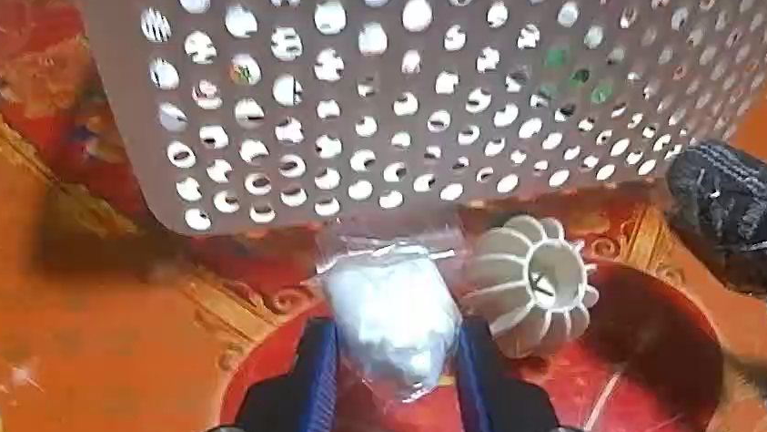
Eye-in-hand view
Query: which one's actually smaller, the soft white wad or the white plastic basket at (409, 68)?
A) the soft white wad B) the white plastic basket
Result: A) the soft white wad
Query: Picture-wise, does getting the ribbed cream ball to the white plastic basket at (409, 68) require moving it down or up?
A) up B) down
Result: A) up
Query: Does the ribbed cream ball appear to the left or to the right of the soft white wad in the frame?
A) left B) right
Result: B) right
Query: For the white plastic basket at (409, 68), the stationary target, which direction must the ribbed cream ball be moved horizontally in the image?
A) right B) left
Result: B) left
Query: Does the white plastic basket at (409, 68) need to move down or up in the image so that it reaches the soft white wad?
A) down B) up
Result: A) down
